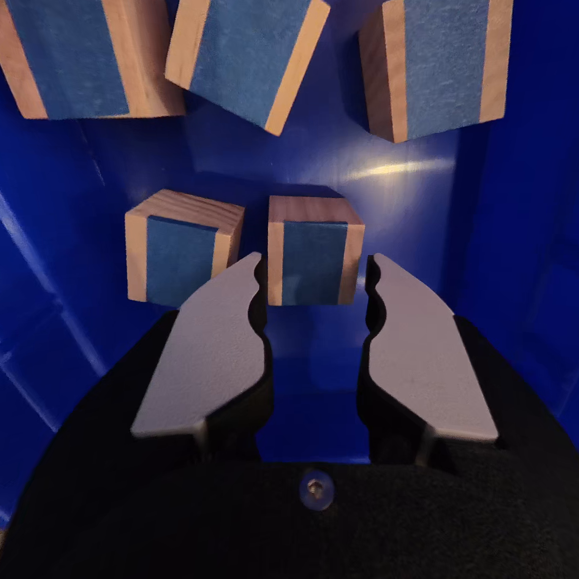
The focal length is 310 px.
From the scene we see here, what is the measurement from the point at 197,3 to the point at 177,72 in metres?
0.02

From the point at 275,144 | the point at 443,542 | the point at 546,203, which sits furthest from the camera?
the point at 275,144

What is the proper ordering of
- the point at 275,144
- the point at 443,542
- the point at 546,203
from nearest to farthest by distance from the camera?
the point at 443,542 < the point at 546,203 < the point at 275,144

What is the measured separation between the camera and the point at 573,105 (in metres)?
0.09

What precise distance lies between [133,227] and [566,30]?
167mm

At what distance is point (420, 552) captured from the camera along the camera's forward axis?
0.04 meters

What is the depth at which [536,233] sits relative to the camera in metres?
0.12

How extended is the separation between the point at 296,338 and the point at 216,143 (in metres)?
0.12

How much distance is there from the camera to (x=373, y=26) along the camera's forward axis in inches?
3.69

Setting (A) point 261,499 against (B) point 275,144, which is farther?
(B) point 275,144

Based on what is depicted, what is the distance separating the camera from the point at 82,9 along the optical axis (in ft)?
0.29

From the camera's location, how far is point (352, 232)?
12.1cm

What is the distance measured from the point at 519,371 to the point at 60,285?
0.20 meters

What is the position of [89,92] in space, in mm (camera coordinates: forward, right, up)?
(98, -60, 61)

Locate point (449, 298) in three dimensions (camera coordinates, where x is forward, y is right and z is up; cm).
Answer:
(18.2, 10.2, -0.5)

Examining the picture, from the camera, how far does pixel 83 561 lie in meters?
0.05

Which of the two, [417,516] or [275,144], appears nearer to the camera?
[417,516]

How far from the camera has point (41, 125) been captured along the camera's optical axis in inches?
4.72

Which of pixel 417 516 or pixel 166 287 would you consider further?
pixel 166 287

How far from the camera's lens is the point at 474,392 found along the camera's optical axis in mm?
67

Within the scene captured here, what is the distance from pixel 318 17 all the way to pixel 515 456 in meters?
0.12

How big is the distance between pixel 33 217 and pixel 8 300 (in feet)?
0.10

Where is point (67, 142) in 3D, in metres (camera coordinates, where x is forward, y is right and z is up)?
(0.131, -0.088, 0.060)
